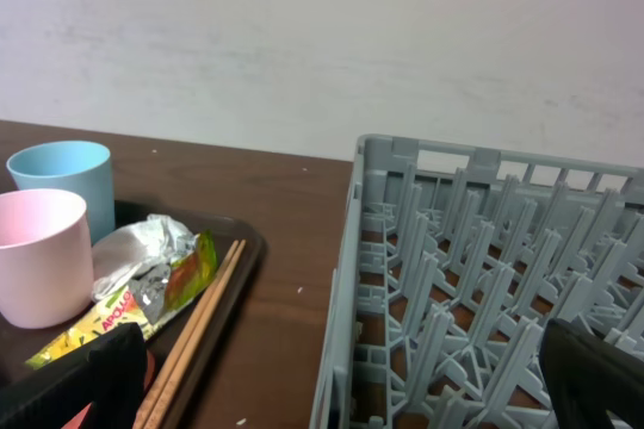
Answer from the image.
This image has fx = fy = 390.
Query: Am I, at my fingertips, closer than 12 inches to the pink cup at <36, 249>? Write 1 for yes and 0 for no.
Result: 1
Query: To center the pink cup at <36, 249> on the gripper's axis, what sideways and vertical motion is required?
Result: left 7.5 inches; down 1.9 inches
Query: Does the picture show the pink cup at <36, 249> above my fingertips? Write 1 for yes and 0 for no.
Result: 1
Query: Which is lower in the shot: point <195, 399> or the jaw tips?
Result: point <195, 399>
